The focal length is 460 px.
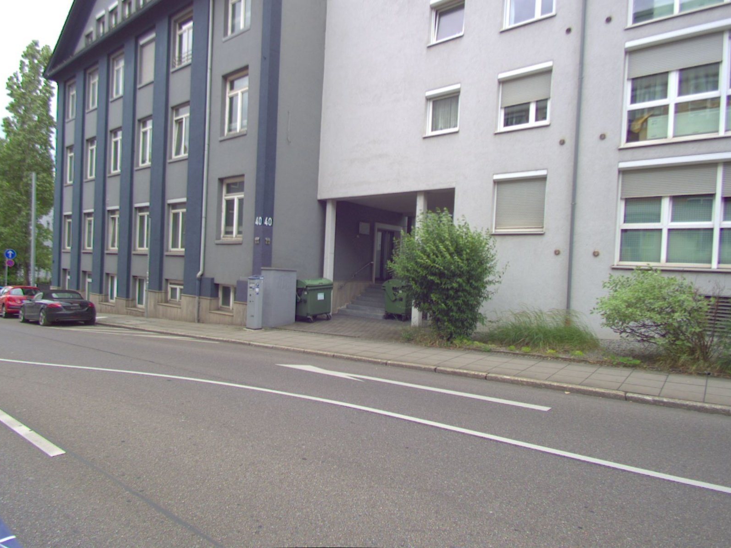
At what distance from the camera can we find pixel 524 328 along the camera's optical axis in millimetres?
10561

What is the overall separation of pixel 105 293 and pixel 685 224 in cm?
2356

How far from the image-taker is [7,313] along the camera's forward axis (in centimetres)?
1925

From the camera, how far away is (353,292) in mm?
18681

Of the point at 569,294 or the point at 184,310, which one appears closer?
the point at 569,294

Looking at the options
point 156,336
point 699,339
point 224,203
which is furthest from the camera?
point 224,203

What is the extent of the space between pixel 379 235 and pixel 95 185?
15.1 meters

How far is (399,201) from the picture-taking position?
17735 millimetres

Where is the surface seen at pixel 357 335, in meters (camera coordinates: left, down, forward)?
(0.26, 1.67, 12.73)

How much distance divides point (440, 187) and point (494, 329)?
4.31 meters

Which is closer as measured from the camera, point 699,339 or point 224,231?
point 699,339

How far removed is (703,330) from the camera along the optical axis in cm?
818

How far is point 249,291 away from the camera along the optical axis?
14.1 m

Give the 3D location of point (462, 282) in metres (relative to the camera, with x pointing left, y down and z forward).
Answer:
(-2.16, 0.18, 10.48)

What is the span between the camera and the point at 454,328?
10855 mm

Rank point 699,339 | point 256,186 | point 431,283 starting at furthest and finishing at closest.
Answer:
point 256,186 → point 431,283 → point 699,339

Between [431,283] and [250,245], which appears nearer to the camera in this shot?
[431,283]

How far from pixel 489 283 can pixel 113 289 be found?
1953cm

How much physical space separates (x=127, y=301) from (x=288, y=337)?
39.0 feet

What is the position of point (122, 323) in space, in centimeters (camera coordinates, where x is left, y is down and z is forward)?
(975, 192, 1759)

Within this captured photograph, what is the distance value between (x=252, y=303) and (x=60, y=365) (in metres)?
6.48

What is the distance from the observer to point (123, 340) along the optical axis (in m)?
12.3

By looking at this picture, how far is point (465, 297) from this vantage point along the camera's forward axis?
10.7 meters
